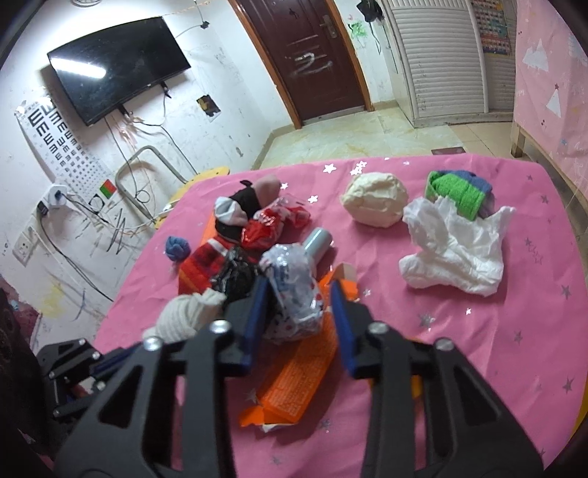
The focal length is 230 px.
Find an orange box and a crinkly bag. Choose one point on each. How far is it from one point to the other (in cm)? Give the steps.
Orange box: at (297, 382), depth ≈ 10.9 cm
Crinkly bag: at (294, 290), depth ≈ 11.5 cm
Gap across the image ≈ 5.6 cm
Depth gap = 11.5 - 10.9 = 0.6 cm
Distance = sqrt(gap across the image^2 + depth gap^2) = sqrt(5.6^2 + 0.6^2) = 5.6 cm
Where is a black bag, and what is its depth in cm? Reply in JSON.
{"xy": [235, 276], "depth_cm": 13.8}
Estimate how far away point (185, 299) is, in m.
0.129
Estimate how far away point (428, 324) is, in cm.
11.9
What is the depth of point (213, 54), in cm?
154.0
